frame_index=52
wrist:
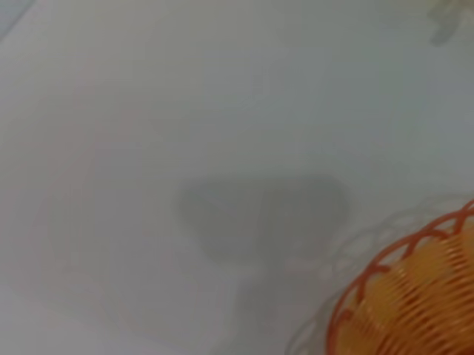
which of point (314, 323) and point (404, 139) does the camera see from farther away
point (404, 139)

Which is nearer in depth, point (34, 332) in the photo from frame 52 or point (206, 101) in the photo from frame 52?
point (34, 332) in the photo from frame 52

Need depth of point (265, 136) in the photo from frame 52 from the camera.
33.5 centimeters

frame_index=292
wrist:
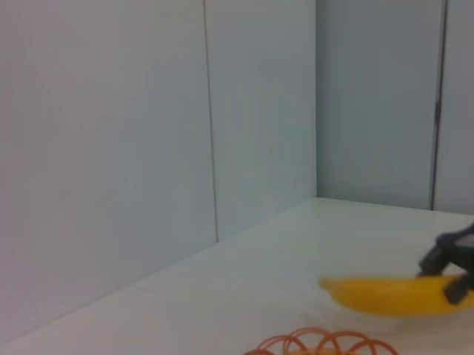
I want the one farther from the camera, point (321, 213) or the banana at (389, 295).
point (321, 213)

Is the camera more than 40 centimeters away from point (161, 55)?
yes

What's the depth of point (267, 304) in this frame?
57.4 centimeters

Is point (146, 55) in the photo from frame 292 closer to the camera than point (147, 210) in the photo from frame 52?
no

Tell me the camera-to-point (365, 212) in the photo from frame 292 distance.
96.6 centimeters

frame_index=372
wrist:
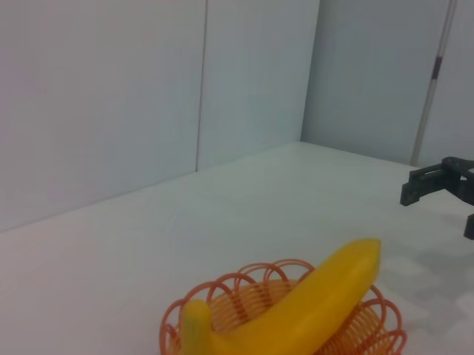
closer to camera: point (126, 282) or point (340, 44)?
point (126, 282)

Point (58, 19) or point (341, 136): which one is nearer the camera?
point (58, 19)

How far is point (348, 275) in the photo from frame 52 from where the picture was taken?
27.7 centimeters

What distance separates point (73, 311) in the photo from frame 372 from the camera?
39.1 centimeters

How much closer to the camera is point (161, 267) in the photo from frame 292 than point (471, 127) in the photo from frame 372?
19.1 centimeters

